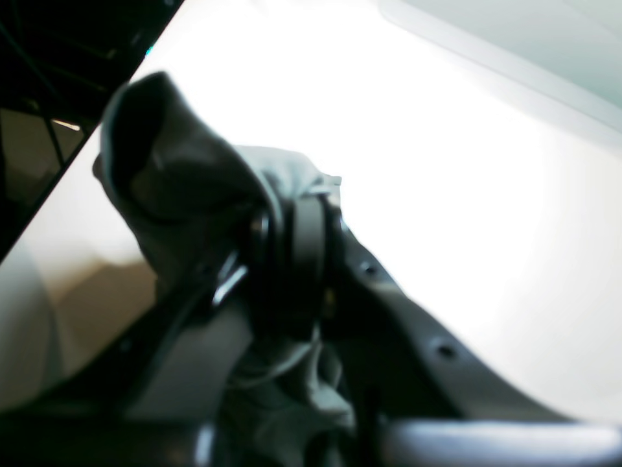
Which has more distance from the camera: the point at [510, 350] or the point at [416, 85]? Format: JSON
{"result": "point at [416, 85]"}
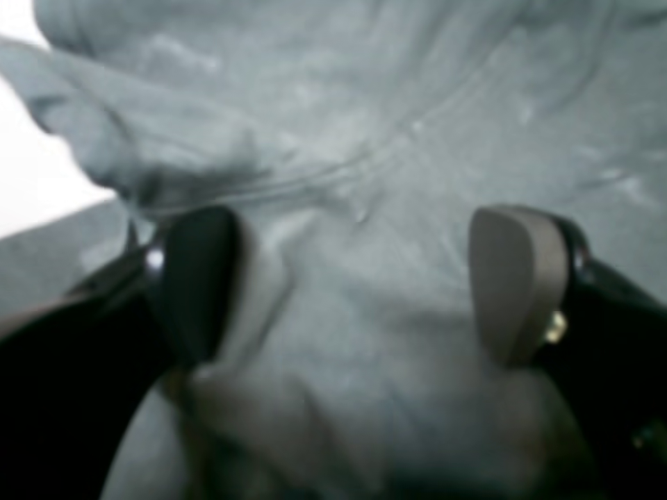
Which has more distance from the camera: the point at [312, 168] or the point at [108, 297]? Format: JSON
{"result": "point at [312, 168]"}
